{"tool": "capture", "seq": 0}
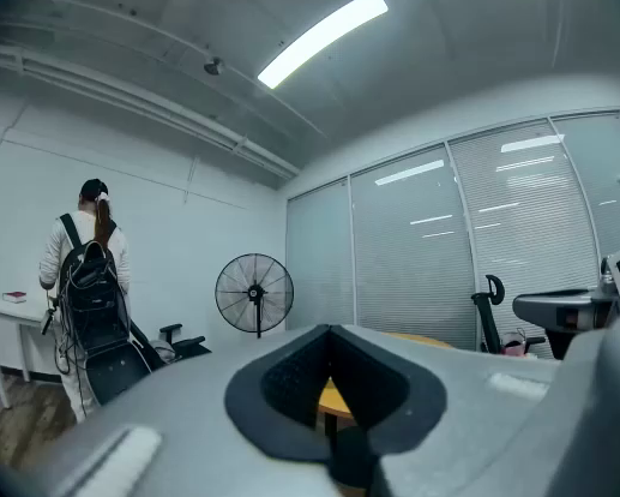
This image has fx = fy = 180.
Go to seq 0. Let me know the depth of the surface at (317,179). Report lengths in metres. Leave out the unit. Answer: 2.20
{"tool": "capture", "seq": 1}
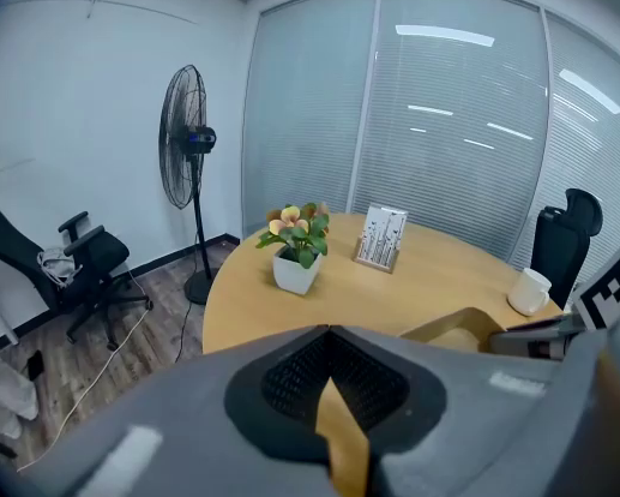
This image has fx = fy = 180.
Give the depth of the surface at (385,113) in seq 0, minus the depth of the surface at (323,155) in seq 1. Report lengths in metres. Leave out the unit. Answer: 0.52
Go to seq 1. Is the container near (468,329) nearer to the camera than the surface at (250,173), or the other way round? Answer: container near (468,329)
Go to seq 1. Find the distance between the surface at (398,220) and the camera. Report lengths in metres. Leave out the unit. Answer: 0.38
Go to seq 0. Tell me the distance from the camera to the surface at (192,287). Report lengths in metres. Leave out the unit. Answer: 1.77
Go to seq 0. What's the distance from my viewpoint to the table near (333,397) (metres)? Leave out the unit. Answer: 0.54
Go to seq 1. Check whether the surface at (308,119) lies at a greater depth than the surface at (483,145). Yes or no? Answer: Yes.
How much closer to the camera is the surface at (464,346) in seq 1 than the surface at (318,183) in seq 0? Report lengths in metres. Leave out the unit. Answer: 1.99
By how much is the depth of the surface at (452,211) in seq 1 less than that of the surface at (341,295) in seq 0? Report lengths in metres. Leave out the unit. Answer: 0.98
